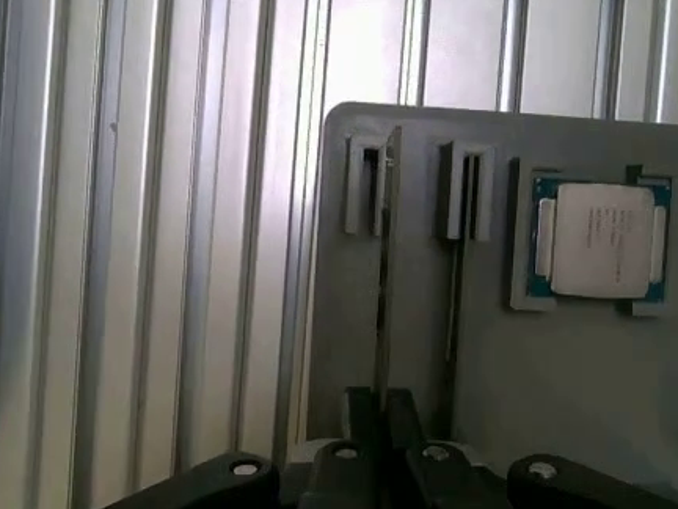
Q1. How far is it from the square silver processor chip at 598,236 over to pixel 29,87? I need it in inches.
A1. Approximately 8.9 inches.

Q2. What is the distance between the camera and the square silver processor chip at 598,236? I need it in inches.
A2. Approximately 9.1 inches.

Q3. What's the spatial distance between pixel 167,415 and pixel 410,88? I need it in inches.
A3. Close to 6.4 inches.

